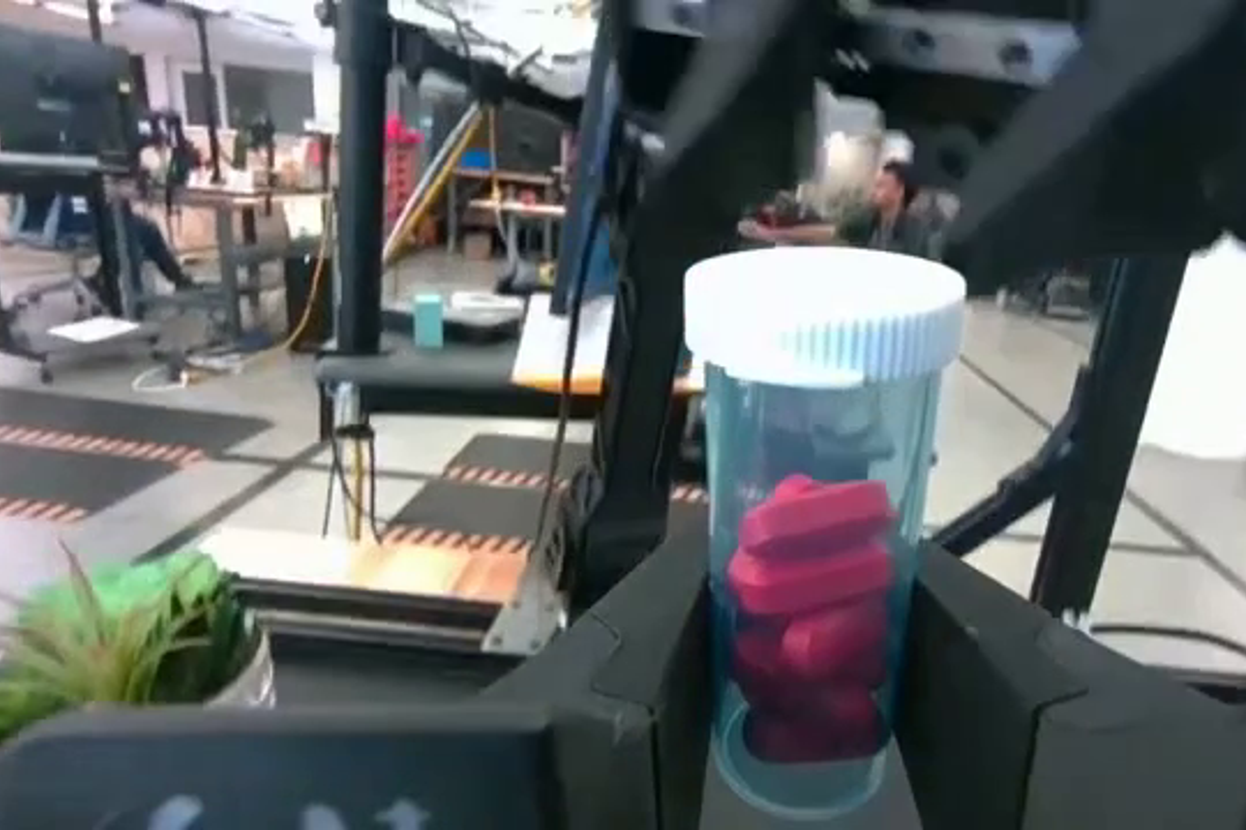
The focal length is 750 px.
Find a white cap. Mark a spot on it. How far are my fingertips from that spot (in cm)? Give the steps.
Where the fingertips would meet: pixel (795, 552), depth ≈ 11.0 cm
White cap: pixel (815, 319), depth ≈ 6.3 cm
Ahead = object depth - fingertip depth = 6.3 - 11.0 = -4.7 cm
Right of the fingertips ≈ -0.3 cm
Down from the fingertips ≈ -2.8 cm
Total distance = √(ahead² + right² + down²) = √((-4.7)² + (-0.3)² + (-2.8)²) = 5.5 cm
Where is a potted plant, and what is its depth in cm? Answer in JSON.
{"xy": [137, 635], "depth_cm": 34.1}
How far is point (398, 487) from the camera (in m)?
2.661
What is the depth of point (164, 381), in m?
3.354
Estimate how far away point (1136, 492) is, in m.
3.181
